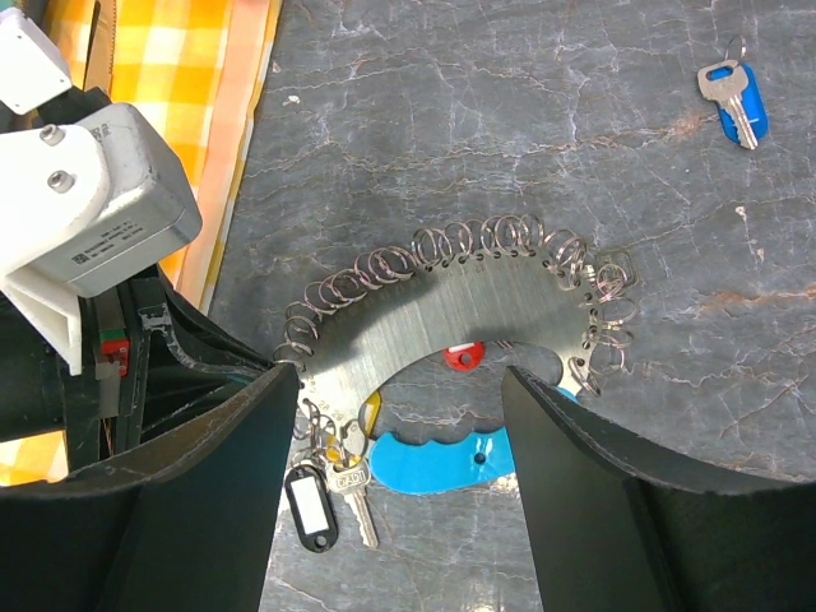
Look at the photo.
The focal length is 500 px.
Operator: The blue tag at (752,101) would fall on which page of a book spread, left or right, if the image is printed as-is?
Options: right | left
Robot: right
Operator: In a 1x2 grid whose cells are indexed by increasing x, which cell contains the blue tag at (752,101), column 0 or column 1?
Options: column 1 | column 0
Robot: column 1
